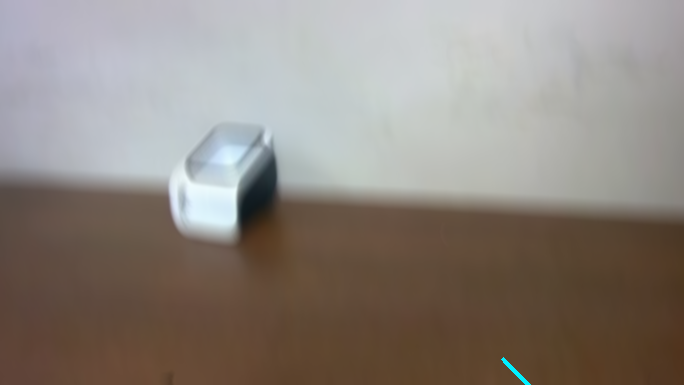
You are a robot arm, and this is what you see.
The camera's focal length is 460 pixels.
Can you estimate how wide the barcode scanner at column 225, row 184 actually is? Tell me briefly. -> The barcode scanner at column 225, row 184 has a width of 0.125 m.
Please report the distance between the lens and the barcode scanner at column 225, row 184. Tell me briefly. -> In camera coordinates, the barcode scanner at column 225, row 184 has a depth of 0.508 m.
